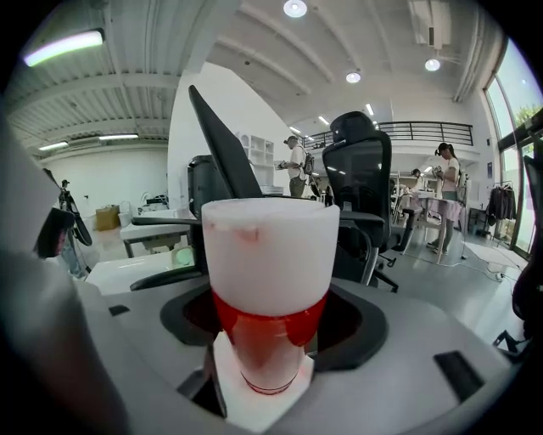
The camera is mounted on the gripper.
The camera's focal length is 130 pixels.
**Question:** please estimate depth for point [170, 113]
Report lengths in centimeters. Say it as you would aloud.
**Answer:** Two hundred eight centimetres

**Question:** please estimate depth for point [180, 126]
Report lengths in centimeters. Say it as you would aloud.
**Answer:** One hundred twenty-two centimetres

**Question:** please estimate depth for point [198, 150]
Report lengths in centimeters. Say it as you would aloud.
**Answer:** One hundred forty-seven centimetres

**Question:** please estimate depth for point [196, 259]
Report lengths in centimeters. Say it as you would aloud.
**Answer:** Fourteen centimetres

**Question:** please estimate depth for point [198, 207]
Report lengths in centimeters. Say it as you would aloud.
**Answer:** One hundred twenty-five centimetres

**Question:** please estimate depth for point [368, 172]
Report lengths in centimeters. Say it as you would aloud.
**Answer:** Fifty-five centimetres

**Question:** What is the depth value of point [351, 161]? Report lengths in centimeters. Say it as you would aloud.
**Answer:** Sixty-two centimetres

